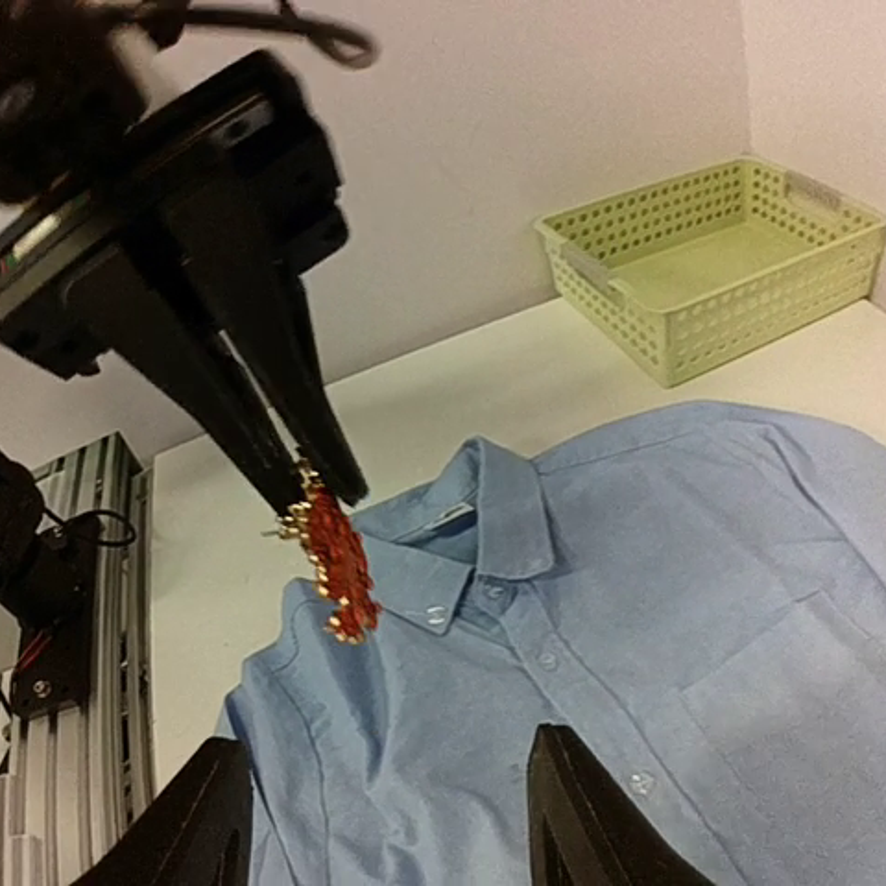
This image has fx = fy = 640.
Robot, how far forward along the approach axis is the shirt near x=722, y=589 from your fingertips, in millimeters? Just the number.
199
how far till the fingertips are even with the buttoned collar
(in millimeters) Just the number.
306
Which way is the buttoned collar from the fingertips, left or right, and how far, in millimeters? Just the number. Positive means right.
76
Left/right offset of the shirt with respect to the end effector, in millimeters? Just the number. Count right as positive.
202
